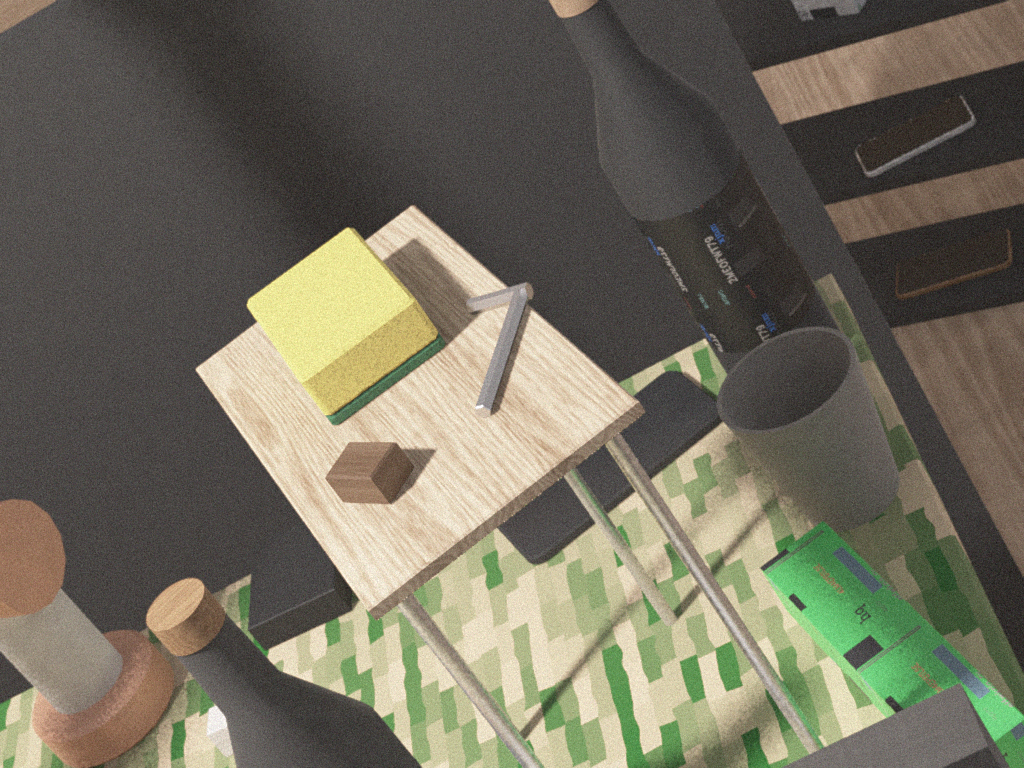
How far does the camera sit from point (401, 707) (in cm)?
130.9

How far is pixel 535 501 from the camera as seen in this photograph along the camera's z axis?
1379mm

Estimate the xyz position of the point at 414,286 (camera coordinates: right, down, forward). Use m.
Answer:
(-0.047, -0.047, 1.046)

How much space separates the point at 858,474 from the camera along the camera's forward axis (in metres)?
1.199

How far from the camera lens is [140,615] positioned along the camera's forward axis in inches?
75.71

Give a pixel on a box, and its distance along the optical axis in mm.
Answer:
(293, 587), 1417 mm

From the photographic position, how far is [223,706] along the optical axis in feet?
3.159

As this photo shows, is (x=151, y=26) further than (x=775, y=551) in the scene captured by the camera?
Yes

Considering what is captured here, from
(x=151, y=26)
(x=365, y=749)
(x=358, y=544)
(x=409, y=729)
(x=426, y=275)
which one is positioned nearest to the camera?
(x=358, y=544)

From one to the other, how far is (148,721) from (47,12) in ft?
1.792

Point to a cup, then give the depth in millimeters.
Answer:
[825,444], 1177 millimeters

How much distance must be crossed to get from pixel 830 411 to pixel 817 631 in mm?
121

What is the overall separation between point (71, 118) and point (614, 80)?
0.574 m

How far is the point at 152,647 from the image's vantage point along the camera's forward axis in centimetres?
143.8

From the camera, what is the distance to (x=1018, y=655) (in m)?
2.073

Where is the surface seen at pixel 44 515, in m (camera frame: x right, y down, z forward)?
(-0.297, 0.084, 1.373)

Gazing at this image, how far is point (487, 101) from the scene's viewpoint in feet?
5.528

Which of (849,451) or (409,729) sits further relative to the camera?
(409,729)

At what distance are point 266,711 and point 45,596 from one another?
0.437 metres
